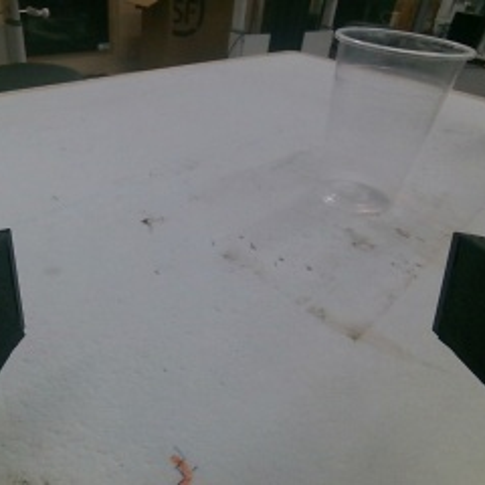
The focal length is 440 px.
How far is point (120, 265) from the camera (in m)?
0.21
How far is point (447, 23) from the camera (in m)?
4.35
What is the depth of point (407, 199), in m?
0.29
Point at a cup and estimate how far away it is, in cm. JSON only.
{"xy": [397, 71], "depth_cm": 21.8}
